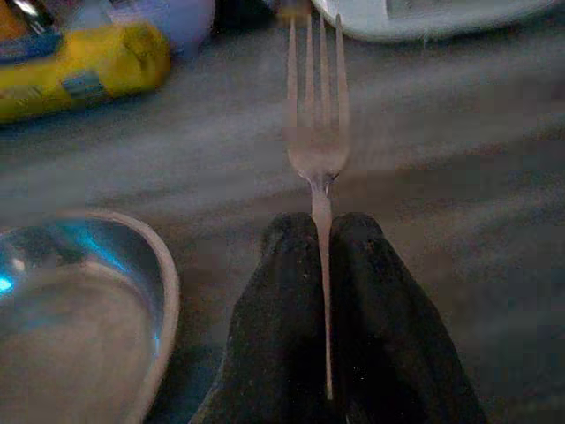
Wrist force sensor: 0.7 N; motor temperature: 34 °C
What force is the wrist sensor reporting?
The wrist sensor is reporting a force of 0.7 N.

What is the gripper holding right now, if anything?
A metal fork

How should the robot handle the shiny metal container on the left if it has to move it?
It should grip the container gently by its rim and keep it level so it doesn't tip.

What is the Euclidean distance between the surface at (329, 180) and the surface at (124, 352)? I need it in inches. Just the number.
4.3

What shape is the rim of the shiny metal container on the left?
Its rim is curved and looks round, though part of it is cut off by the edge of the photo.

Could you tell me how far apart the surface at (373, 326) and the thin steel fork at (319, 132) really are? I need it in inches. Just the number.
3.5

